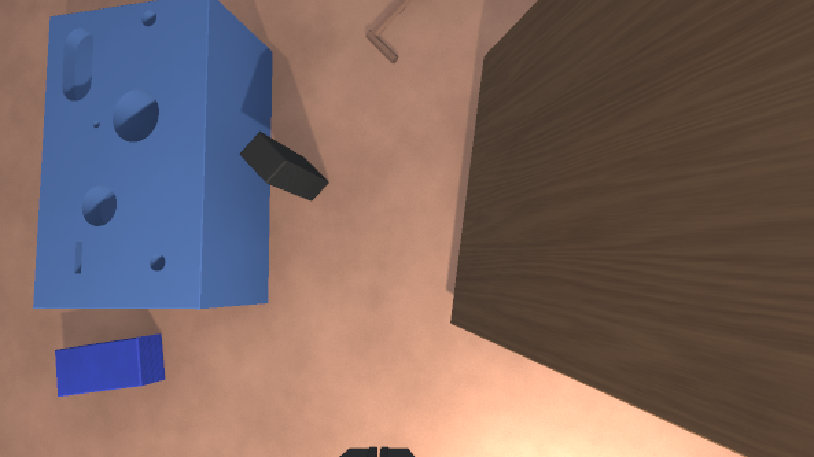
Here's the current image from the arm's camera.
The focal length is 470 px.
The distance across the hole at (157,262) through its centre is 0.9 cm.
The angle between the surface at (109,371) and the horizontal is 0°.
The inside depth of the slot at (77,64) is 0.7 cm.
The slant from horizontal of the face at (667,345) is 63°.
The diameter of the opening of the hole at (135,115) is 2.9 cm.
